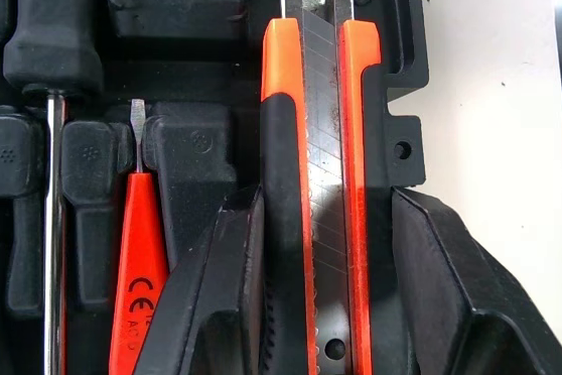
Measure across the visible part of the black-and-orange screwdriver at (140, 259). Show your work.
Actual size ≈ 1.1 cm
Endpoints: (120, 258), (166, 262)
Size in pixels = sqrt((166 - 120)^2 + (262 - 258)^2) = 46 px
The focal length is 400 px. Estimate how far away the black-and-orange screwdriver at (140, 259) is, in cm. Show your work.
Depth = focal length * actual size / size in pixels = 400 * 1.1 / 46 = 9.6 cm
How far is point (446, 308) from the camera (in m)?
0.07
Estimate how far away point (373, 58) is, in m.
0.11
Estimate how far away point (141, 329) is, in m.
0.09
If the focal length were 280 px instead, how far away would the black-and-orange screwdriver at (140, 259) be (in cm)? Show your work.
Depth = focal length * actual size / size in pixels = 280 * 1.1 / 46 = 6.7 cm
